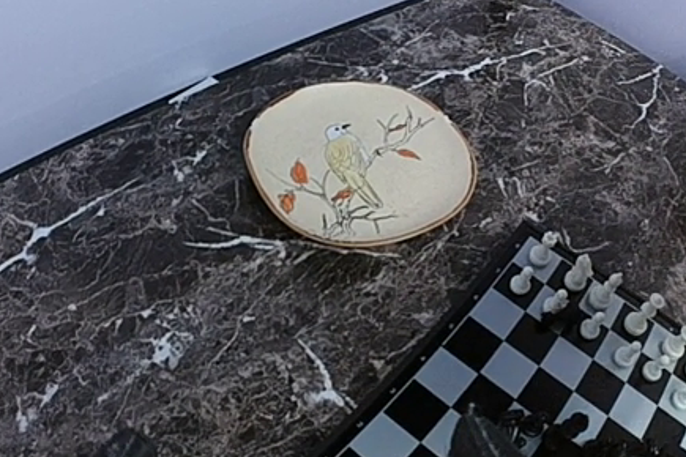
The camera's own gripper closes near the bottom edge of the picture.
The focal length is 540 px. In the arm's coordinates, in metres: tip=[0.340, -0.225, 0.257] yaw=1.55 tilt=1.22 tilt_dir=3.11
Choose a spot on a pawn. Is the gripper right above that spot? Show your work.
Pawn: pixel (521, 281)
Spot straight below the gripper: below the image
Gap right in the image ≈ 0.168 m
Gap up in the image ≈ 0.179 m
Image right, in the arm's axes = (cos(yaw), sin(yaw)) = (cos(1.55), sin(1.55)) = (0.021, 1.000)
Image up, in the arm's axes = (-sin(yaw), cos(yaw)) = (-1.000, 0.021)
Move = gap right × image right + gap up × image up = 0.168 × (0.021, 1.000) + 0.179 × (-1.000, 0.021) = (-0.175, 0.172) m
New position = tip + move = (0.340, -0.225) + (-0.175, 0.172) = (0.165, -0.053) m
Length of the move = √((-0.175)² + 0.172²) = 0.245 m
Lined up (within 0.02 m)? 0.245 ≥ 0.02, so no
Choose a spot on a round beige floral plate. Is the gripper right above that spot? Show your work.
Round beige floral plate: pixel (360, 164)
Spot straight below the gripper: below the image
Gap right in the image ≈ 0.059 m
Gap up in the image ≈ 0.311 m
Image right, in the arm's axes = (cos(yaw), sin(yaw)) = (cos(1.55), sin(1.55)) = (0.021, 1.000)
Image up, in the arm's axes = (-sin(yaw), cos(yaw)) = (-1.000, 0.021)
Move = gap right × image right + gap up × image up = 0.059 × (0.021, 1.000) + 0.311 × (-1.000, 0.021) = (-0.310, 0.066) m
New position = tip + move = (0.340, -0.225) + (-0.310, 0.066) = (0.030, -0.159) m
Length of the move = √((-0.310)² + 0.066²) = 0.317 m
Lined up (within 0.02 m)? 0.317 ≥ 0.02, so no
